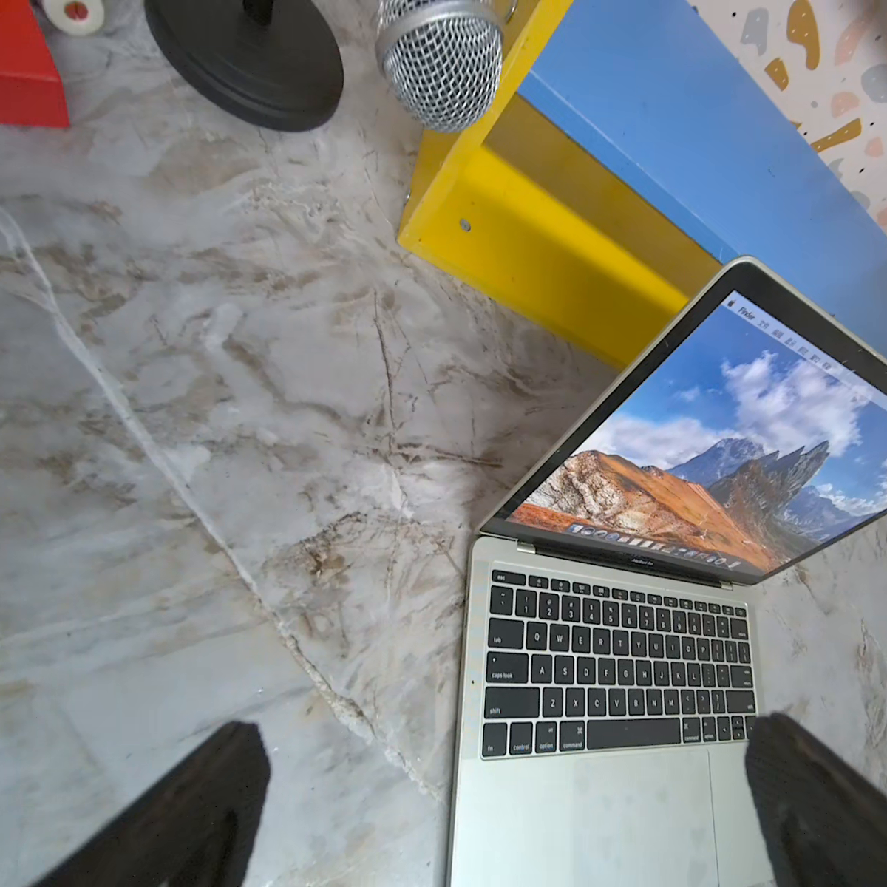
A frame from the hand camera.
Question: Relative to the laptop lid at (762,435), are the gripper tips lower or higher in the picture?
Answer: lower

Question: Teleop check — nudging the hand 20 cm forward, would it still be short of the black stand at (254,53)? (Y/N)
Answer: Y

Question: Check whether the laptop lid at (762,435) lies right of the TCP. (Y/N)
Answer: Y

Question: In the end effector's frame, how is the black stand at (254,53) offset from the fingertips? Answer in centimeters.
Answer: left 15 cm, up 16 cm, forward 31 cm

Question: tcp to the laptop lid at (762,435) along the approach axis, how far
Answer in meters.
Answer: about 0.19 m

